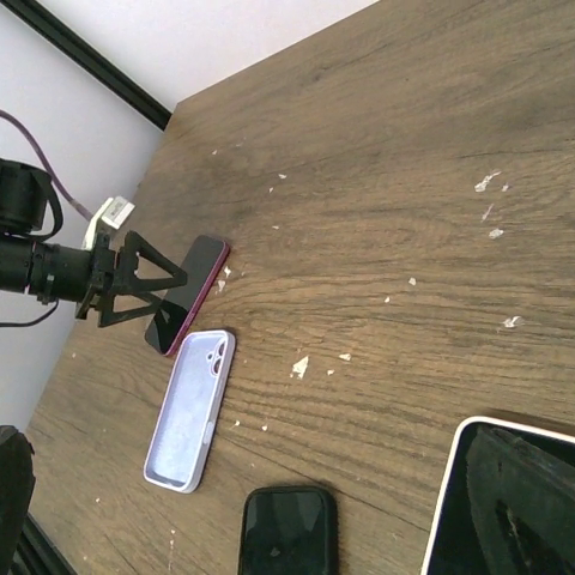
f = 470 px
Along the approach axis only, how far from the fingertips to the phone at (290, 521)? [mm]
About 148 millimetres, forward only.
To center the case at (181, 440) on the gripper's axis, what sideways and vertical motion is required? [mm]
To line the gripper up with the case at (181, 440) in its own frame, it should move 63 millimetres to the left and 247 millimetres down.
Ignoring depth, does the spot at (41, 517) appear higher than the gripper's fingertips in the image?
No.
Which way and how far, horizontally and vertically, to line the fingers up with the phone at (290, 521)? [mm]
Just 29 millimetres to the right and 207 millimetres down.
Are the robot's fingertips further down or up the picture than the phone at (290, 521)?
The robot's fingertips are further up in the picture.
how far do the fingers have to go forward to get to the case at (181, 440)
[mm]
Approx. 267 millimetres.
